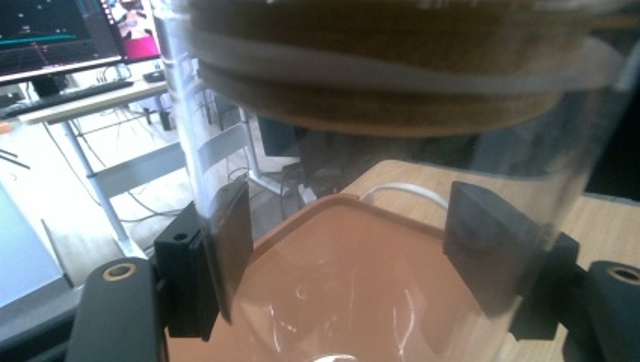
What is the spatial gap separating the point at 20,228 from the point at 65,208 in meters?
0.853

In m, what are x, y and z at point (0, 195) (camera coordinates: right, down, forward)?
(-1.267, 0.055, 1.292)

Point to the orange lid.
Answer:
[340, 264]

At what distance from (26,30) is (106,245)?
1018 mm

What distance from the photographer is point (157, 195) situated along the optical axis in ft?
7.017

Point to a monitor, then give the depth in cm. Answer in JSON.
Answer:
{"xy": [53, 29], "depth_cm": 134.5}

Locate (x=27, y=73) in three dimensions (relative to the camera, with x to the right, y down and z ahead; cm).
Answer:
(-118.1, -43.8, 131.5)

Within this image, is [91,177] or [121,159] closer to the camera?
[91,177]

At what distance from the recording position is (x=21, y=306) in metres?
1.382

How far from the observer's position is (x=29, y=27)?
1293 millimetres

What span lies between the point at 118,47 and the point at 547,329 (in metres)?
1.863

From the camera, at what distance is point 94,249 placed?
167.9 cm

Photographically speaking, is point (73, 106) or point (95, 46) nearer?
point (73, 106)

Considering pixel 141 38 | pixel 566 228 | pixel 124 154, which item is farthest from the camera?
pixel 124 154

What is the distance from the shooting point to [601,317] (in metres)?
0.059

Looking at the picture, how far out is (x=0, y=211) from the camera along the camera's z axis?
4.272 feet

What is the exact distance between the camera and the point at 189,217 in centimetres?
8.5

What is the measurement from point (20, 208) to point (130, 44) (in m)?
0.858

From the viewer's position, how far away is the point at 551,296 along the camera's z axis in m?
0.076
